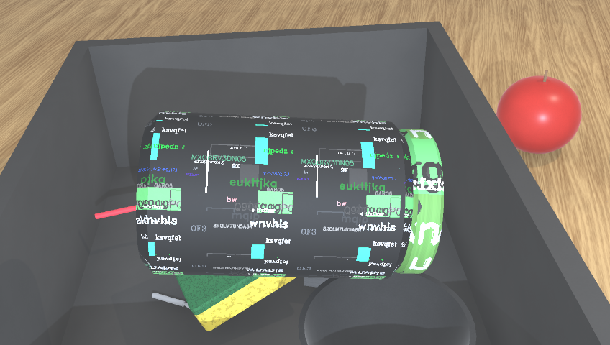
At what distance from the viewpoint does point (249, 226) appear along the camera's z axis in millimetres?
301

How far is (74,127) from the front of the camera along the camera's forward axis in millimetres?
482

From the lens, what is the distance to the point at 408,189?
1.012 ft

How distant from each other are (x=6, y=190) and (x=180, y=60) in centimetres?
21.1

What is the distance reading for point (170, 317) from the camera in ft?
1.455

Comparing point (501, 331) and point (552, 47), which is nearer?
point (501, 331)

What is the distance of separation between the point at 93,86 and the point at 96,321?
0.646ft

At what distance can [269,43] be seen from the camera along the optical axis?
1.764 feet

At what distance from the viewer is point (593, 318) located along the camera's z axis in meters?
0.277

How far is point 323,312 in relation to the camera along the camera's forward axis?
355 millimetres

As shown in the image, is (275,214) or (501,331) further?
(501,331)

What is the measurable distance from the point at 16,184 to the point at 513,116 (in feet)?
1.305

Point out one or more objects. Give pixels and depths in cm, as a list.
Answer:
- jar (286, 197): 30.1 cm

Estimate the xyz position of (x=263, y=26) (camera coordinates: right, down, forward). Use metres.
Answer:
(-0.054, -0.192, 0.866)

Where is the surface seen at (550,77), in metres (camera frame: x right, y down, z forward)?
(0.215, -0.083, 0.578)

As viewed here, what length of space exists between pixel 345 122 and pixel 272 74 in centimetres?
23.5

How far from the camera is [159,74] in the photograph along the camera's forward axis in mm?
547

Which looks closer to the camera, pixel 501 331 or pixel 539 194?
pixel 539 194
